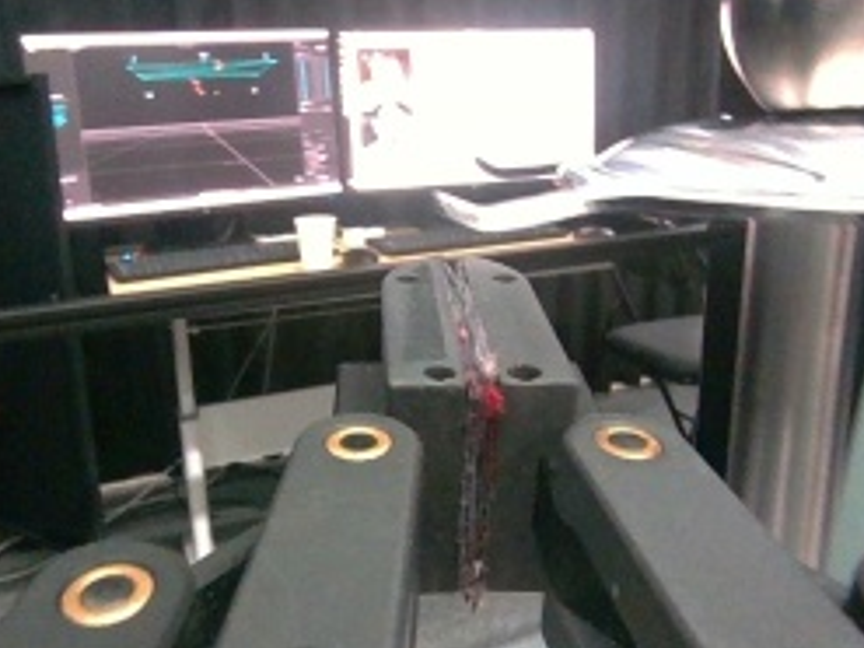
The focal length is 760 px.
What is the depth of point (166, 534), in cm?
188.7
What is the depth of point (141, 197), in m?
1.50
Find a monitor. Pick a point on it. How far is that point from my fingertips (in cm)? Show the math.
Where the fingertips would meet: at (445, 312), depth ≈ 11.2 cm
Monitor: at (194, 113), depth ≈ 150.9 cm
Forward = object depth − fingertip depth = 150.9 − 11.2 = 139.7 cm
Right of the fingertips ≈ -37.6 cm
Down from the fingertips ≈ -37.1 cm
Distance = √(forward² + right² + down²) = √(139.7² + (-37.6)² + (-37.1)²) = 149.4 cm
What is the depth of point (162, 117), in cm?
148.7
